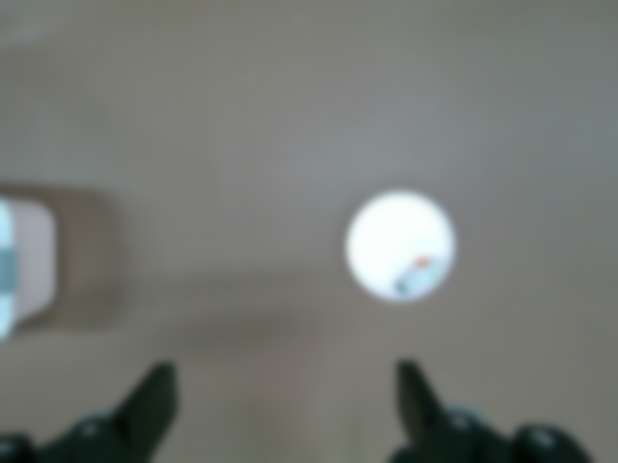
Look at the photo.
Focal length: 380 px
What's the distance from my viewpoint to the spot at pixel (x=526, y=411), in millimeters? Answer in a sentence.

The spot at pixel (x=526, y=411) appears at a camera distance of 672 millimetres.

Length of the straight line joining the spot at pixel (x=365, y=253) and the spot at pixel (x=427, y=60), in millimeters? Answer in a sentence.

The distance of the spot at pixel (x=365, y=253) from the spot at pixel (x=427, y=60) is about 344 millimetres.

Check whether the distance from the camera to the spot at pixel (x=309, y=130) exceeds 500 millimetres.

Yes.

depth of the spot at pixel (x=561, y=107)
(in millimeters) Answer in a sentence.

The depth at the spot at pixel (x=561, y=107) is 635 millimetres.

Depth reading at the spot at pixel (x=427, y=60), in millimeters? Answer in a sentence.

Measured from the camera, the spot at pixel (x=427, y=60) is 632 millimetres away.

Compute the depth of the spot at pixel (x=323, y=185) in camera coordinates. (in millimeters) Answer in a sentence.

The range from the camera to the spot at pixel (x=323, y=185) is 647 millimetres.

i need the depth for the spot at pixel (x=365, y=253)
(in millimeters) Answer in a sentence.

The distance between the lens and the spot at pixel (x=365, y=253) is 648 millimetres.

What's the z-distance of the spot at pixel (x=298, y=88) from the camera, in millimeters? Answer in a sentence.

The estimated depth of the spot at pixel (x=298, y=88) from the camera is 636 millimetres.

